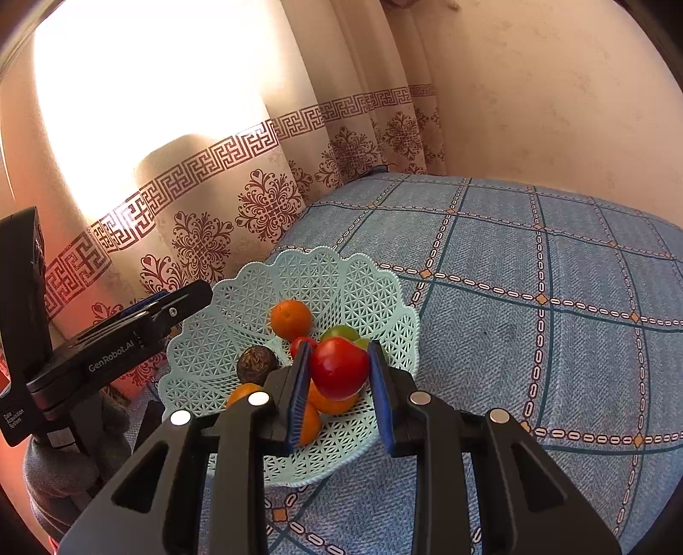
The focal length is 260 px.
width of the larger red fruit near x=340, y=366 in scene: 0.026 meters.
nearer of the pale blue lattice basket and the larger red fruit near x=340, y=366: The larger red fruit.
